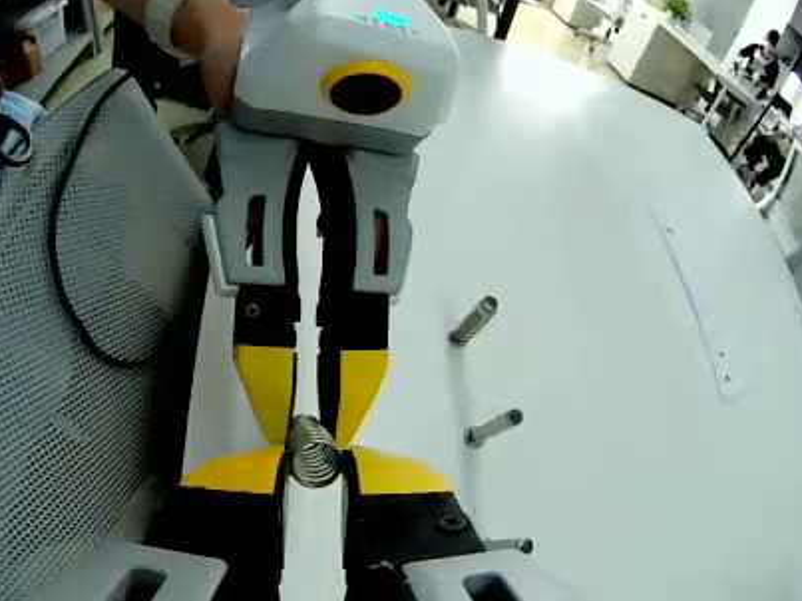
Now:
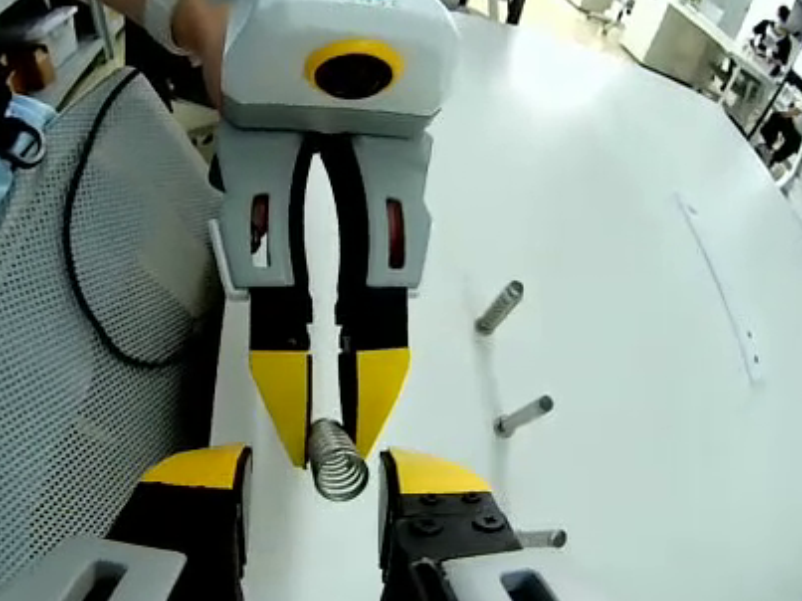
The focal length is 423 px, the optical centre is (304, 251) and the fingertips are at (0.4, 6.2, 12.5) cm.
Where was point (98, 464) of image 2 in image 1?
[76, 462]
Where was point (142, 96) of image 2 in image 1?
[131, 98]
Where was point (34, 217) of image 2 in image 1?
[20, 216]
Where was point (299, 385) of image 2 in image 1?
[284, 380]
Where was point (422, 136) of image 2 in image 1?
[412, 154]
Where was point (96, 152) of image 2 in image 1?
[84, 152]
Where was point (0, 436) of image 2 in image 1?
out of view
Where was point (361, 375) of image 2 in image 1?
[343, 373]
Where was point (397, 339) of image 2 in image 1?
[377, 342]
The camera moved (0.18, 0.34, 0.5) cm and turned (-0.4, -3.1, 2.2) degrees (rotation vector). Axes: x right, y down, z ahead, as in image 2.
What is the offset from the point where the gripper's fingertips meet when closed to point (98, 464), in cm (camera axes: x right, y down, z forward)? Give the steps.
In image 1: (76, 462)
Lens distortion: too large to triangulate
Depth: about 20.7 cm
Right of the camera: about -12.3 cm
Down from the camera: about 12.7 cm
Offset = (right, down, depth) - fingertips = (-12.3, 12.7, 20.7) - (0.4, 6.2, 12.5) = (-12.7, 6.5, 8.2) cm
Would closing now pinch that exact spot? no
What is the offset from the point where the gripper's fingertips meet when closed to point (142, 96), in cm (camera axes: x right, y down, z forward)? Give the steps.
In image 1: (131, 98)
Lens distortion: too large to triangulate
Depth: about 27.0 cm
Right of the camera: about -11.5 cm
Down from the camera: about -11.0 cm
Offset = (right, down, depth) - fingertips = (-11.5, -11.0, 27.0) - (0.4, 6.2, 12.5) = (-11.9, -17.2, 14.5) cm
Would closing now pinch that exact spot? no
